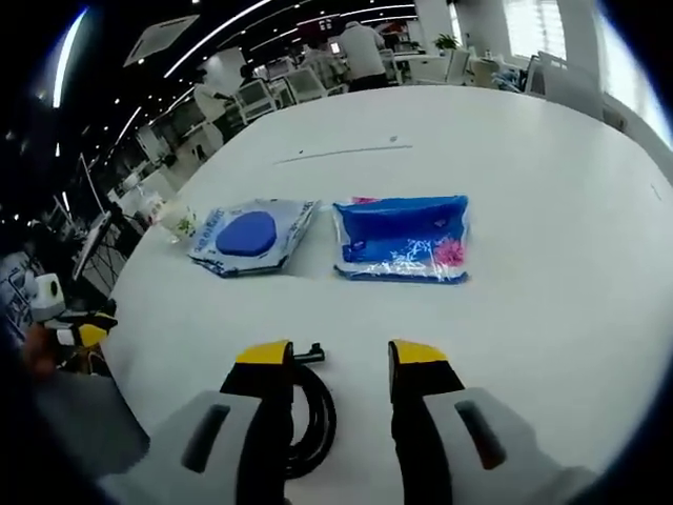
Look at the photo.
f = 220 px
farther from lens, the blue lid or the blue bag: blue lid
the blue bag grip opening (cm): 7.6
